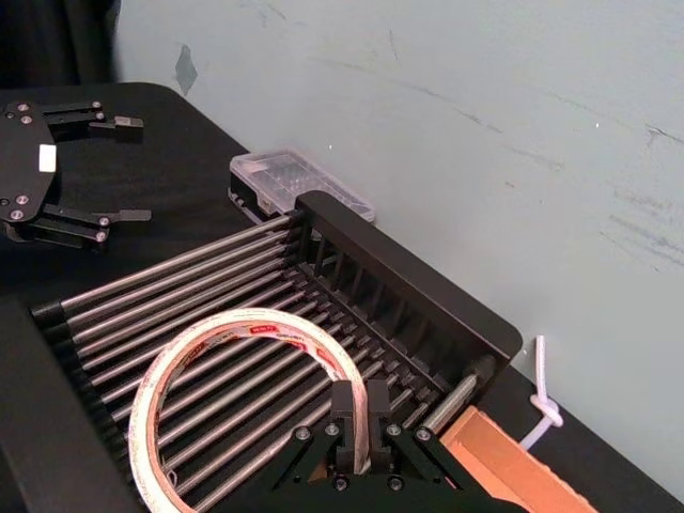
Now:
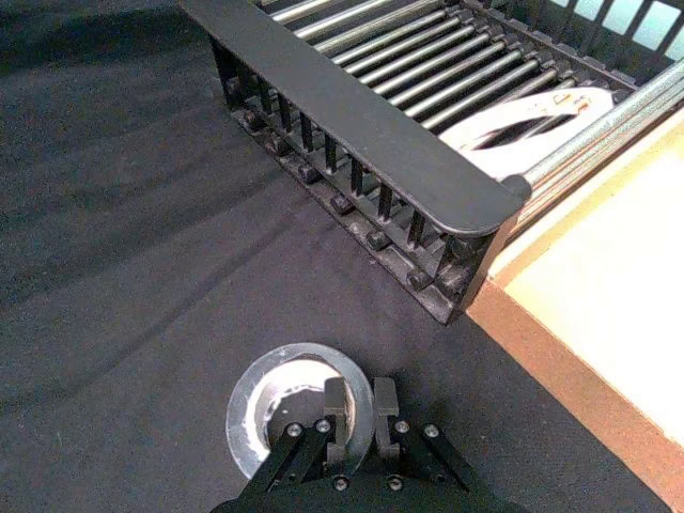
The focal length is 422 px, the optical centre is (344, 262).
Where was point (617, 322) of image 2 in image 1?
out of view
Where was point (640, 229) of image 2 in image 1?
out of view
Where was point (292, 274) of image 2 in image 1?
out of view
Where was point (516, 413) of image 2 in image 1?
out of view
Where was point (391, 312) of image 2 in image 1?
out of view
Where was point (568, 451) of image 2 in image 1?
out of view
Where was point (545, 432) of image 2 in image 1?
out of view
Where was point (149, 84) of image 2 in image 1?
out of view
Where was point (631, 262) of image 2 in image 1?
out of view
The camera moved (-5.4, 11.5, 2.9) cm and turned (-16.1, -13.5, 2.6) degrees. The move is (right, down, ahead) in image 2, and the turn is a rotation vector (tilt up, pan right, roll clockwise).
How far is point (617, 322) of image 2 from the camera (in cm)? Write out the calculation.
In image 1: out of view, so can't triangulate
Estimated depth: about 21.2 cm
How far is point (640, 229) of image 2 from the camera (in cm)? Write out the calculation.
In image 1: out of view, so can't triangulate
Estimated depth: about 24.4 cm
